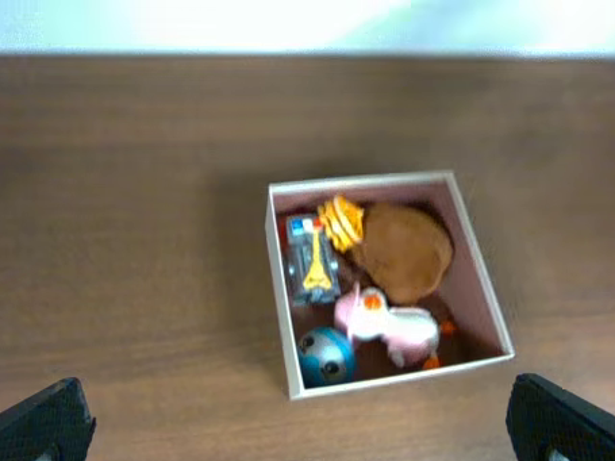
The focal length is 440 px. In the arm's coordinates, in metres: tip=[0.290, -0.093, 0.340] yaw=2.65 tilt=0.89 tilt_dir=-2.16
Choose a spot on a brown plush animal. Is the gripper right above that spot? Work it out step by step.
Brown plush animal: at (403, 252)
Going straight down, the gripper lands at: (256, 434)
Offset right in the picture ≈ 0.131 m
Offset up in the picture ≈ 0.162 m
Picture right, in the arm's axes = (cos(yaw), sin(yaw)) = (cos(2.65), sin(2.65)) = (-0.882, 0.472)
Picture up, in the arm's axes = (-sin(yaw), cos(yaw)) = (-0.472, -0.882)
Move = offset right × picture right + offset up × picture up = 0.131 × (-0.882, 0.472) + 0.162 × (-0.472, -0.882) = (-0.192, -0.081) m
Goal = tip + move = (0.290, -0.093) + (-0.192, -0.081) = (0.098, -0.174) m
Distance to move = √((-0.192)² + (-0.081)²) = 0.208 m
Lined up (within 0.02 m)? 0.208 ≥ 0.02, so no
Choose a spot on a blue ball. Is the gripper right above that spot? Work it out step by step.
Blue ball: at (325, 350)
Going straight down, the gripper lands at: (256, 434)
Offset right in the picture ≈ 0.056 m
Offset up in the picture ≈ 0.069 m
Picture right, in the arm's axes = (cos(yaw), sin(yaw)) = (cos(2.65), sin(2.65)) = (-0.882, 0.472)
Picture up, in the arm's axes = (-sin(yaw), cos(yaw)) = (-0.472, -0.882)
Move = offset right × picture right + offset up × picture up = 0.056 × (-0.882, 0.472) + 0.069 × (-0.472, -0.882) = (-0.082, -0.034) m
Goal = tip + move = (0.290, -0.093) + (-0.082, -0.034) = (0.208, -0.127) m
Distance to move = √((-0.082)² + (-0.034)²) = 0.089 m
Lined up (within 0.02 m)? 0.089 ≥ 0.02, so no
